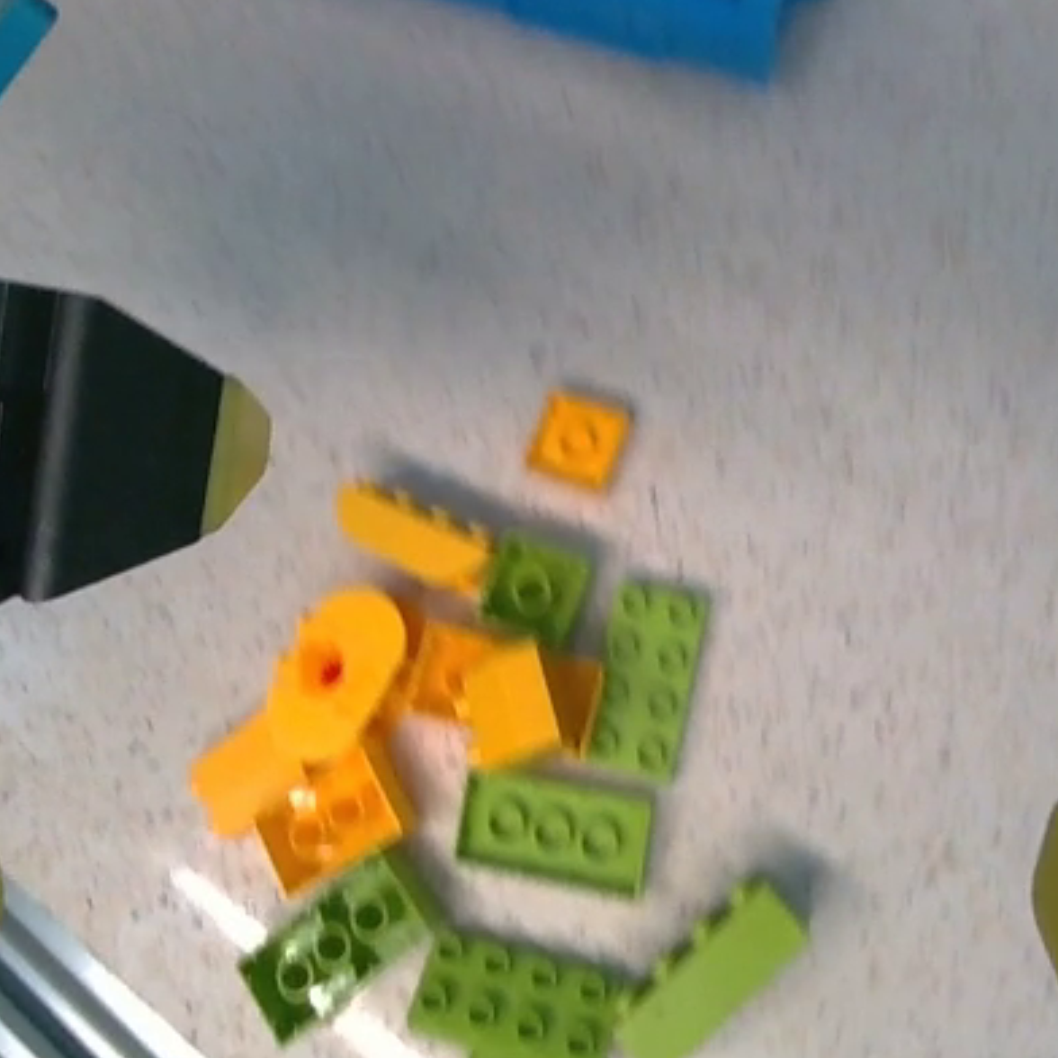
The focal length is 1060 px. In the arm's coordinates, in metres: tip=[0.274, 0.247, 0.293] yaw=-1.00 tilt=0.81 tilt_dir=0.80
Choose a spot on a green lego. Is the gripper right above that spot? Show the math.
Green lego: at (694, 991)
Going straight down, the gripper lands at: (713, 822)
Error right in the picture: about -0.007 m
Error up in the picture: about -0.046 m
Picture right, in the arm's axes = (cos(yaw), sin(yaw)) = (cos(-1.00), sin(-1.00)) = (0.540, -0.841)
Picture up, in the arm's axes = (-sin(yaw), cos(yaw)) = (0.841, 0.540)
Move = error right * picture right + error up * picture up = -0.007 * (0.540, -0.841) + (-0.046) * (0.841, 0.540) = (-0.042, -0.019) m
New position = tip + move = (0.274, 0.247) + (-0.042, -0.019) = (0.232, 0.228) m
Length of the move = sqrt((-0.042)^2 + (-0.019)^2) = 0.046 m
Lined up (within 0.02 m)? 0.046 >= 0.02, so no
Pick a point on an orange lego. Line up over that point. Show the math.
Orange lego: at (581, 438)
Going straight down, the gripper lands at: (713, 822)
Error right in the picture: about -0.037 m
Error up in the picture: about 0.134 m
Picture right, in the arm's axes = (cos(yaw), sin(yaw)) = (cos(-1.00), sin(-1.00)) = (0.540, -0.841)
Picture up, in the arm's axes = (-sin(yaw), cos(yaw)) = (0.841, 0.540)
Move = error right * picture right + error up * picture up = -0.037 * (0.540, -0.841) + 0.134 * (0.841, 0.540) = (0.093, 0.103) m
New position = tip + move = (0.274, 0.247) + (0.093, 0.103) = (0.367, 0.350) m
Length of the move = sqrt(0.093^2 + 0.103^2) = 0.139 m
Lined up before the move (within 0.02 m)? 0.139 >= 0.02, so no
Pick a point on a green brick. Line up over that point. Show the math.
Green brick: at (651, 649)
Going straight down, the gripper lands at: (713, 822)
Error right in the picture: about -0.016 m
Error up in the picture: about 0.057 m
Picture right, in the arm's axes = (cos(yaw), sin(yaw)) = (cos(-1.00), sin(-1.00)) = (0.540, -0.841)
Picture up, in the arm's axes = (-sin(yaw), cos(yaw)) = (0.841, 0.540)
Move = error right * picture right + error up * picture up = -0.016 * (0.540, -0.841) + 0.057 * (0.841, 0.540) = (0.039, 0.044) m
New position = tip + move = (0.274, 0.247) + (0.039, 0.044) = (0.313, 0.291) m
Length of the move = sqrt(0.039^2 + 0.044^2) = 0.059 m
Lined up before the move (within 0.02 m)? 0.059 >= 0.02, so no
